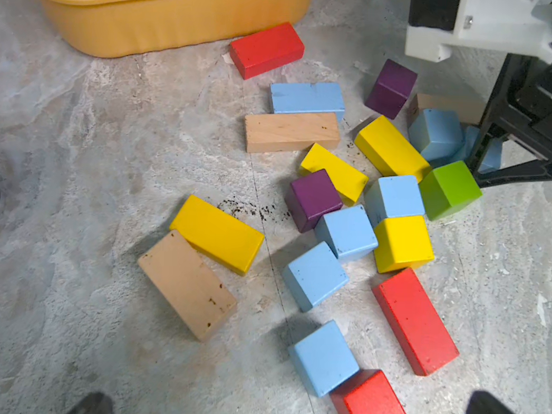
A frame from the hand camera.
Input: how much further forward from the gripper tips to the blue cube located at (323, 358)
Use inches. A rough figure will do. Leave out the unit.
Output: 3
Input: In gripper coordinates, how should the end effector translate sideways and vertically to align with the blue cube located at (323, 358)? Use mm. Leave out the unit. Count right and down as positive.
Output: [21, 81]
